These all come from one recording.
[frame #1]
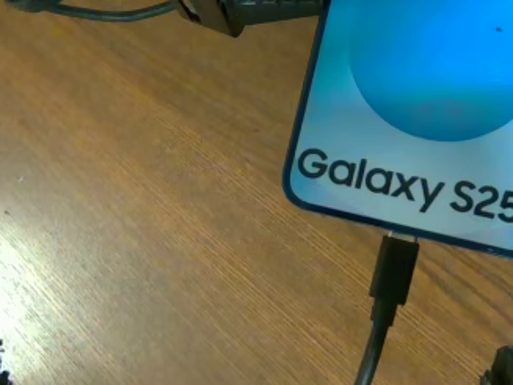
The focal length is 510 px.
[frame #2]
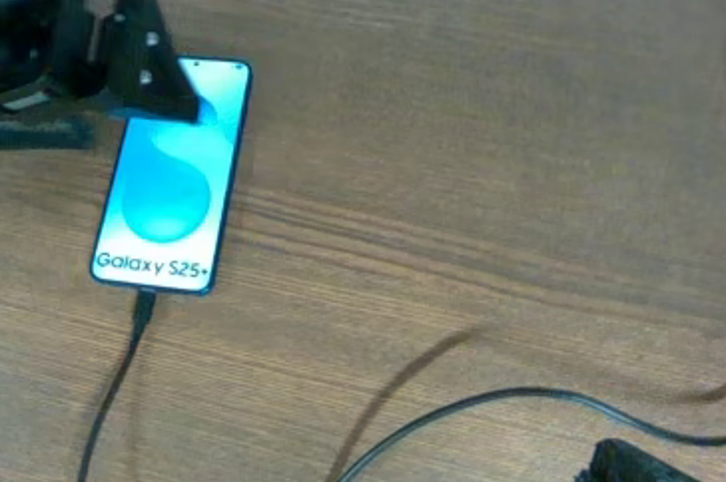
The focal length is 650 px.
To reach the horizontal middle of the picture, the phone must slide right.
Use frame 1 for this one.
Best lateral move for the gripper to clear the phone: left.
